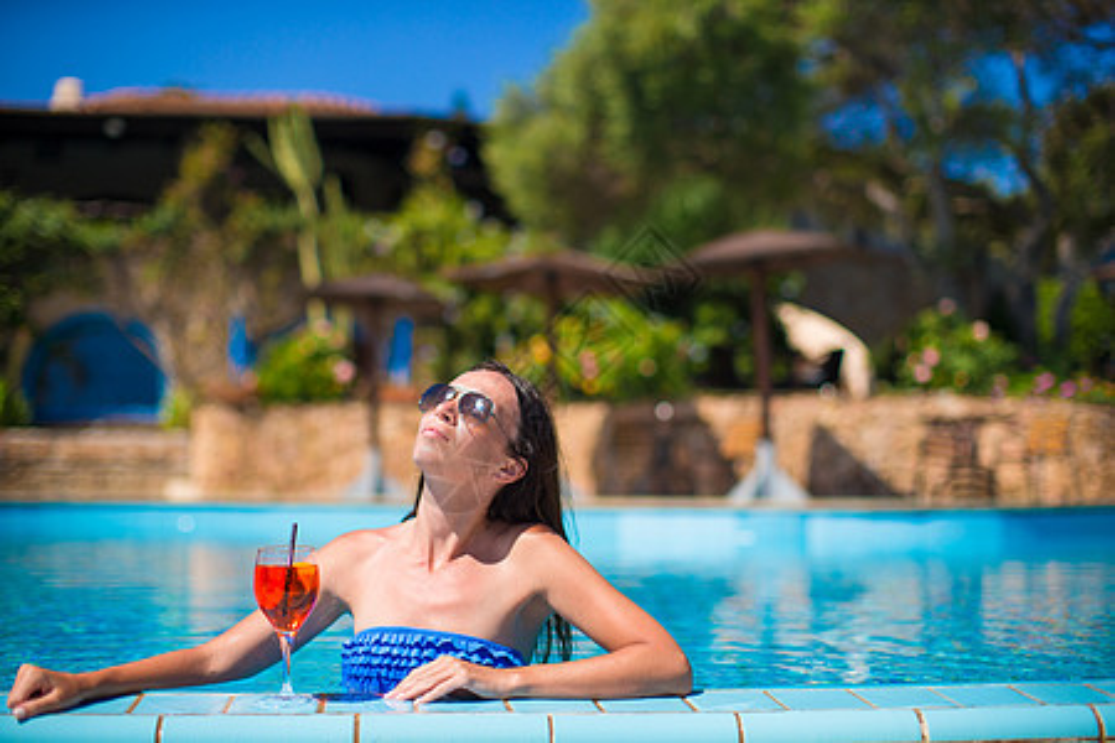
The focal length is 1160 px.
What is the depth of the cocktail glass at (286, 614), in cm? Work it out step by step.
Edge pixels: (286, 544), (286, 697)
Real size ≈ 27.5 cm
Apparent size = 697 - 544 = 153 px
Depth = focal length * real size / apparent size = 1160 * 27.5 / 153 = 208.5 cm
